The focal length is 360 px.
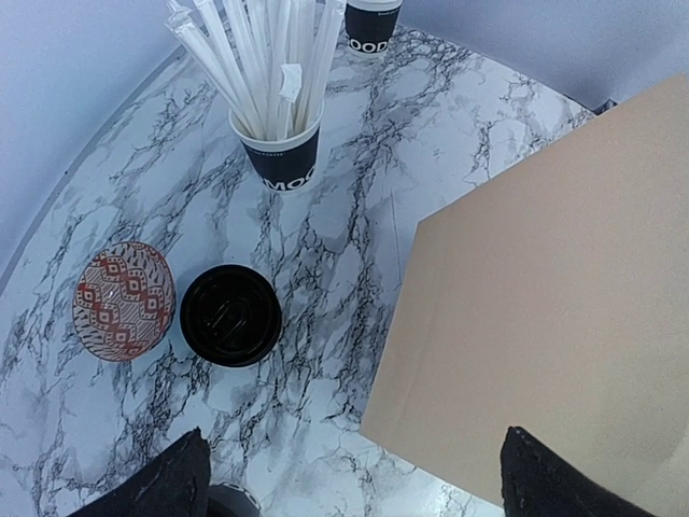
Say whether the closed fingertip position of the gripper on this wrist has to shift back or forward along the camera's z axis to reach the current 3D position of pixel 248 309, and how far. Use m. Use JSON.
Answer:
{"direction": "forward", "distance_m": 0.227}

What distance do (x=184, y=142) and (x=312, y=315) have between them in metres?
0.28

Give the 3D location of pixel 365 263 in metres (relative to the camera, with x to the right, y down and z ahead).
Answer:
(0.015, -0.003, 0.375)

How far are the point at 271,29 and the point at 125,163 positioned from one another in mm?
287

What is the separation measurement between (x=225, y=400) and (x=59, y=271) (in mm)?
270

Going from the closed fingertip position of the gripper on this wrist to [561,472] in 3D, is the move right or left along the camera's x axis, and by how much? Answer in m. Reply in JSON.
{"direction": "right", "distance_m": 0.046}

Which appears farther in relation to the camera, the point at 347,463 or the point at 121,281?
the point at 121,281

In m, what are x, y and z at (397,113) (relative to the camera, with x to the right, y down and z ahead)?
(0.061, -0.200, 0.448)

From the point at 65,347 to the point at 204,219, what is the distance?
228 millimetres

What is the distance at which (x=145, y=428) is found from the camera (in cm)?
30.3

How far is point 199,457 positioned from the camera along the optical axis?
0.09m

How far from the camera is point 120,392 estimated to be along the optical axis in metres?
0.31

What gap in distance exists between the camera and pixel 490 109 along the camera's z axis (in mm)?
465

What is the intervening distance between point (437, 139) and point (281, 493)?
439 mm

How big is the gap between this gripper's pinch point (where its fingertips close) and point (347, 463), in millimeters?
252

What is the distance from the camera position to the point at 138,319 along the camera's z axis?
0.33 metres

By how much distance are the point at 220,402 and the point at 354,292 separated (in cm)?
17.3

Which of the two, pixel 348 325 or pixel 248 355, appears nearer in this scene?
pixel 248 355

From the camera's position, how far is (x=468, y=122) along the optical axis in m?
0.45

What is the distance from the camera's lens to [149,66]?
0.47m

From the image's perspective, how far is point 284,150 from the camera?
0.31 metres

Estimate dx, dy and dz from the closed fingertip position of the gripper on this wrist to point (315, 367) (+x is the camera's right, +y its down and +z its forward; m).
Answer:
(-0.035, 0.044, 0.244)

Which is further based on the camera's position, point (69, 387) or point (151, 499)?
point (69, 387)

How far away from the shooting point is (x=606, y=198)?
0.13 meters

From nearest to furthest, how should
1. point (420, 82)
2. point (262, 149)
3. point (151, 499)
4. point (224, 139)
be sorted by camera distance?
point (151, 499) → point (262, 149) → point (224, 139) → point (420, 82)

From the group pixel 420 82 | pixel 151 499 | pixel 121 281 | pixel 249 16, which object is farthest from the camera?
pixel 420 82

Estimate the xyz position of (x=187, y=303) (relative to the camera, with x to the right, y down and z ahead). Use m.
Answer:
(-0.145, 0.033, 0.301)
